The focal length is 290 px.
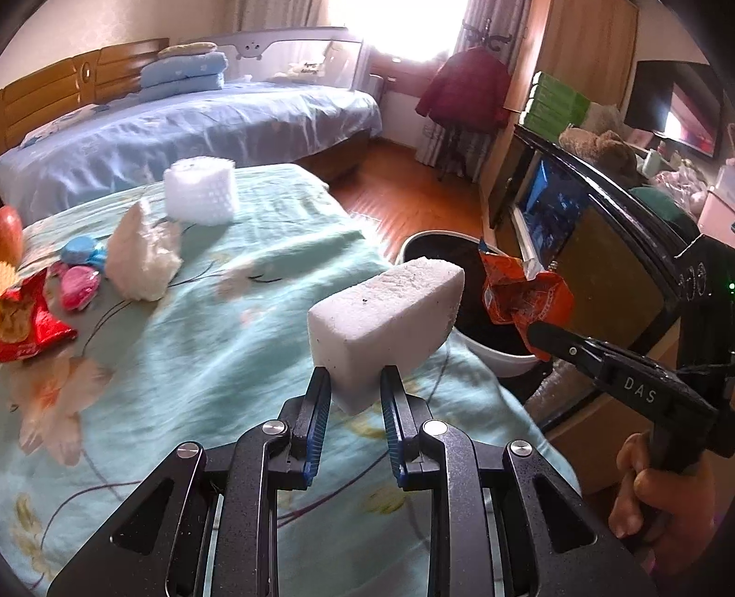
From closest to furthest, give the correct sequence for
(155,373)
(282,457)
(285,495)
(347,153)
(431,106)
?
(282,457), (285,495), (155,373), (347,153), (431,106)

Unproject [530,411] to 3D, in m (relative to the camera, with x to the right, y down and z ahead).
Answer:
(0.330, 0.222, 0.475)

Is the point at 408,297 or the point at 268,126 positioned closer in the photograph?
the point at 408,297

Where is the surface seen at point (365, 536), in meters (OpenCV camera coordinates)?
(0.001, 0.110, 0.099)

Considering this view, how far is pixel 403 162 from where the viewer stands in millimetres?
2080

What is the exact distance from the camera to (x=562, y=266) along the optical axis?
1.672ft

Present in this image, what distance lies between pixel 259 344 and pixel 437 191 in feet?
6.127

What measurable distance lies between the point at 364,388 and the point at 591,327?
45.0 cm

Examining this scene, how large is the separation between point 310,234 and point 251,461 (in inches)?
8.61

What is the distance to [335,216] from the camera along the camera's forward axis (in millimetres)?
286

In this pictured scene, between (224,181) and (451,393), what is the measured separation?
0.251 metres

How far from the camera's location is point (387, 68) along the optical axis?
1.900 meters

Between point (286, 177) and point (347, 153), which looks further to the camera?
point (347, 153)

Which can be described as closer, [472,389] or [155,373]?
[155,373]

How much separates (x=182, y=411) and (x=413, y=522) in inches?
5.16

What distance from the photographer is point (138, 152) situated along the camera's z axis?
1.123 feet

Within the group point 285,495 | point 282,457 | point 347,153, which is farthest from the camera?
point 347,153

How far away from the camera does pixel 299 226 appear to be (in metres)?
0.262

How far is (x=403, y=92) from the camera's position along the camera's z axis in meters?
2.003

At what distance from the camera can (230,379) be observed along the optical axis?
141mm

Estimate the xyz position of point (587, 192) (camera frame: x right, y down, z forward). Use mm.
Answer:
(494, -236, 466)

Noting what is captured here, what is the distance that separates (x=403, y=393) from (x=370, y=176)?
1795mm

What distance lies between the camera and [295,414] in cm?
8.6
